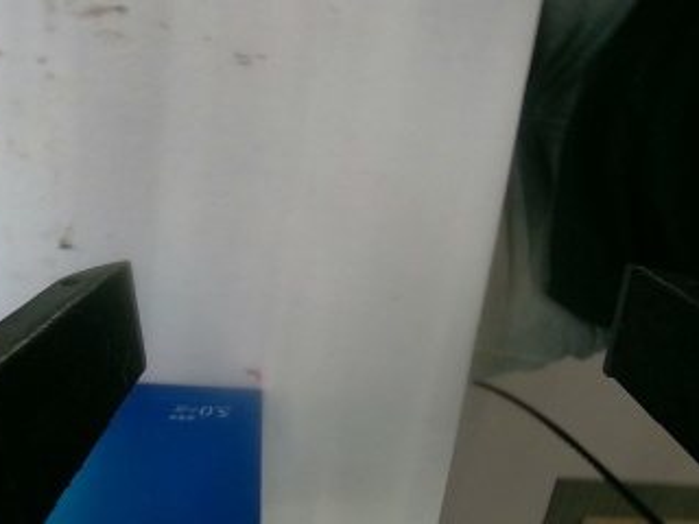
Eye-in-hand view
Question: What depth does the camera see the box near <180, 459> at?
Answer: about 23.1 cm

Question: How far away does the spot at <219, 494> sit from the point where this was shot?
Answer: about 21.4 cm

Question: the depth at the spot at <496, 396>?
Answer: about 114.0 cm

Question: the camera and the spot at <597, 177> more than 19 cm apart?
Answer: yes

